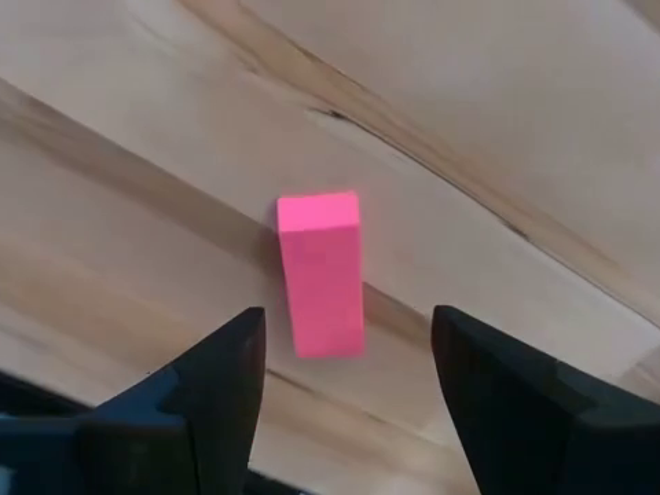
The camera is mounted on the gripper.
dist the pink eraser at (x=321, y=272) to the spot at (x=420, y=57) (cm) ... 6
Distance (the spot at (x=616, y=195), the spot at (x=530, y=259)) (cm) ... 3
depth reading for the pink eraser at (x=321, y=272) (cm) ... 12
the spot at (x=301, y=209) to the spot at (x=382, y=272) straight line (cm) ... 3
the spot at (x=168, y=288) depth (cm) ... 13
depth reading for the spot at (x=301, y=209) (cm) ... 11
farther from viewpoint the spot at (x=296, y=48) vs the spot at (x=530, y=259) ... spot at (x=530, y=259)
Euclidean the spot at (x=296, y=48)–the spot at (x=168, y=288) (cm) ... 7
